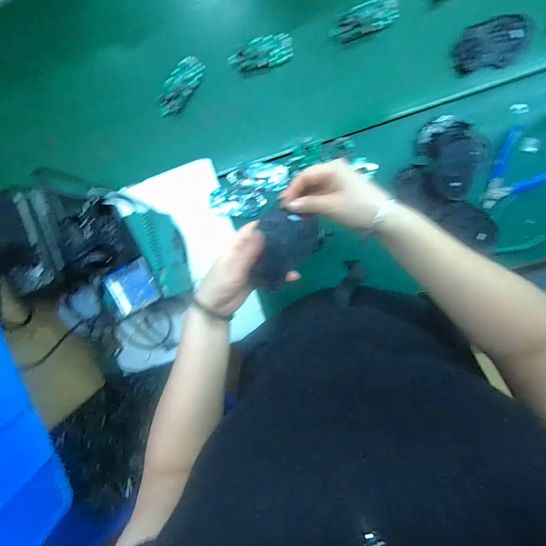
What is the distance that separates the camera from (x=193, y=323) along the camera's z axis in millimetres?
340

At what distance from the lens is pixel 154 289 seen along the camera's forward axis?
43.6 centimetres

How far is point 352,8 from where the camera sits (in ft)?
1.506

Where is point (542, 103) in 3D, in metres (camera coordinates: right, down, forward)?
(0.430, -0.271, 0.453)

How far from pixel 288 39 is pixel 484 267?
46.6 cm

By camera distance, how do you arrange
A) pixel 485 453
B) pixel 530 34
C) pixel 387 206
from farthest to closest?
pixel 530 34, pixel 387 206, pixel 485 453

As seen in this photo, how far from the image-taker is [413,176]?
0.473 meters

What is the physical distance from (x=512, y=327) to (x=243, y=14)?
0.585m

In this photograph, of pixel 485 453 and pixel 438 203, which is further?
pixel 438 203

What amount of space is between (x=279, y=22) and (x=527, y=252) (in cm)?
57.1

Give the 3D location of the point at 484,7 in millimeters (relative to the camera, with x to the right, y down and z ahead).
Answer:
(336, -420, 449)

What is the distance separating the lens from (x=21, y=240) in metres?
0.435

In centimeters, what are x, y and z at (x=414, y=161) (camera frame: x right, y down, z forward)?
(23.5, -18.6, 47.4)

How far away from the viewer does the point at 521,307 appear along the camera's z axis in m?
0.277

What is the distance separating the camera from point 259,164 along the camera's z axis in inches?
19.62

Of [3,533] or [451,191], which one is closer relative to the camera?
[3,533]

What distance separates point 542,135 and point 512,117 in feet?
0.187

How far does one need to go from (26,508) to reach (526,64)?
920mm

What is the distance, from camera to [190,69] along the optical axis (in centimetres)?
49.3

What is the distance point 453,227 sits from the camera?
47.8cm

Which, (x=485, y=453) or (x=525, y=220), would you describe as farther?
(x=525, y=220)

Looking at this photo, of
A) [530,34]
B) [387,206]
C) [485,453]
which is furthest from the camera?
[530,34]

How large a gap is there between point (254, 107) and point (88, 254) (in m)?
0.357
